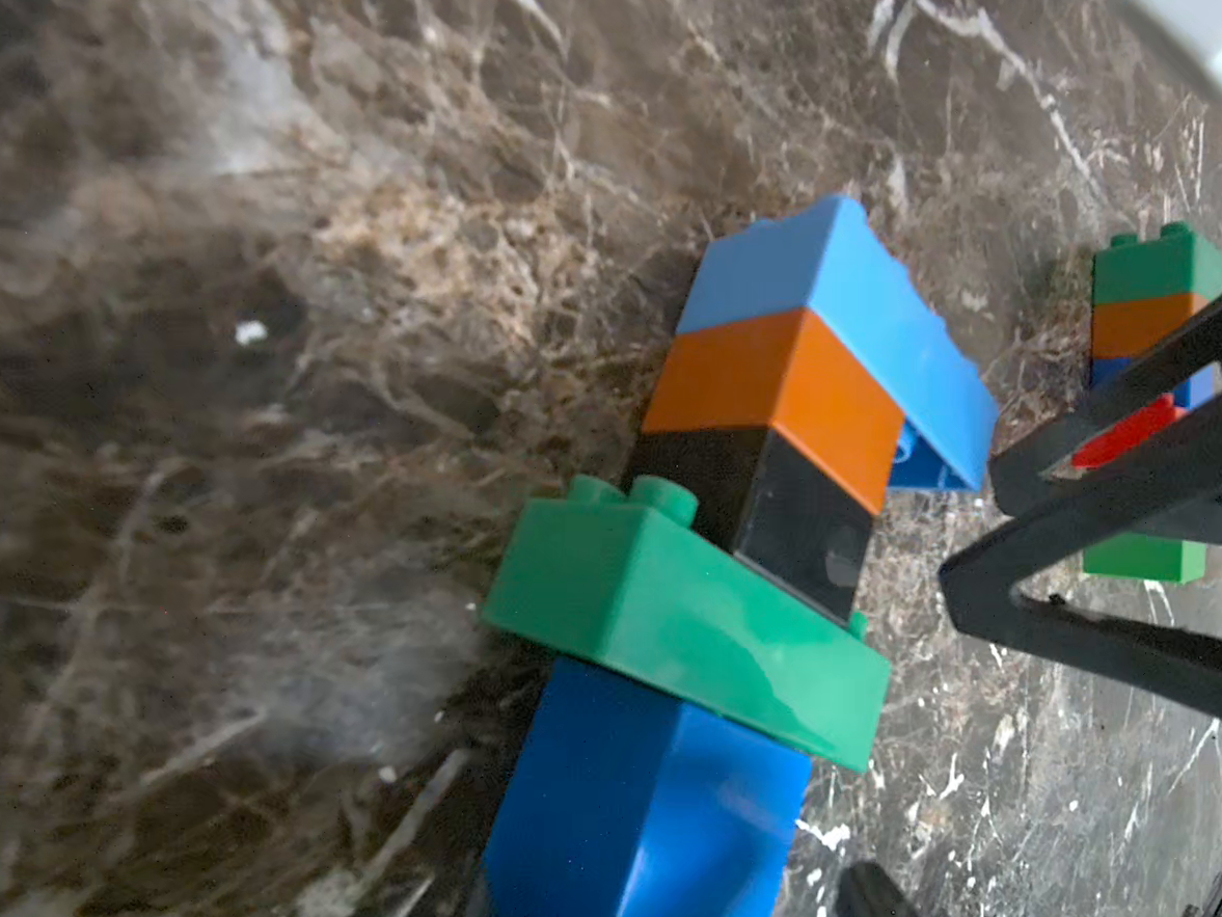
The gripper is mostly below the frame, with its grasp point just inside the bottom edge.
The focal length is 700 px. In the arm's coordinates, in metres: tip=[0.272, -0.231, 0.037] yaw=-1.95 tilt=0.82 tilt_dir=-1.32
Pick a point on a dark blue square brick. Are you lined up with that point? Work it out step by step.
Dark blue square brick: pixel (631, 800)
Spot straight below the gripper: (658, 902)
Gap right in the picture ≈ -0.005 m
Gap up in the picture ≈ 0.015 m
Picture right, in the arm's axes = (cos(yaw), sin(yaw)) = (cos(-1.95), sin(-1.95)) = (-0.370, -0.929)
Picture up, in the arm's axes = (-sin(yaw), cos(yaw)) = (0.929, -0.370)
Move = gap right × picture right + gap up × picture up = -0.005 × (-0.370, -0.929) + 0.015 × (0.929, -0.370) = (0.016, -0.001) m
New position = tip + move = (0.272, -0.231) + (0.016, -0.001) = (0.288, -0.232) m
Distance to move = √(0.016² + (-0.001)²) = 0.016 m
Lined up (within 0.02 m)? 0.016 < 0.02, so yes
